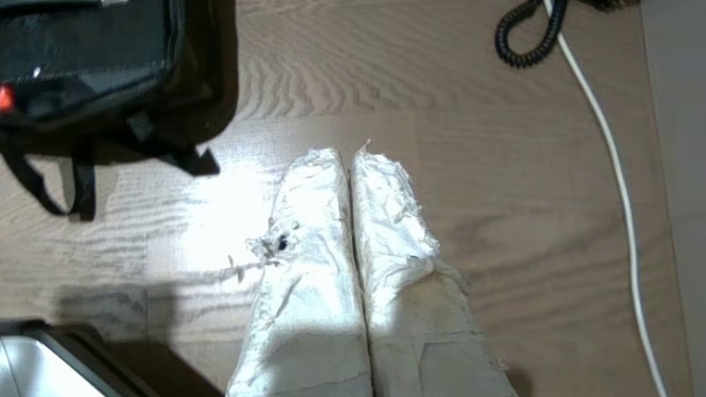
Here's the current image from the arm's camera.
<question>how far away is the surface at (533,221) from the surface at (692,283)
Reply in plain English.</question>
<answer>As the crow flies, the surface at (692,283) to the surface at (533,221) is 17.9 cm.</answer>
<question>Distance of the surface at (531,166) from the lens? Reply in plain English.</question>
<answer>The photo places the surface at (531,166) at a depth of 72.6 cm.</answer>
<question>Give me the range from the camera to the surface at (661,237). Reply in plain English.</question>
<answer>The camera sees the surface at (661,237) at a depth of 72.3 cm.</answer>
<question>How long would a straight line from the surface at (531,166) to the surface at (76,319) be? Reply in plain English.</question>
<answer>The vector from the surface at (531,166) to the surface at (76,319) has a length of 56.8 cm.</answer>
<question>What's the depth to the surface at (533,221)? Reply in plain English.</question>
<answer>In camera coordinates, the surface at (533,221) has a depth of 71.6 cm.</answer>
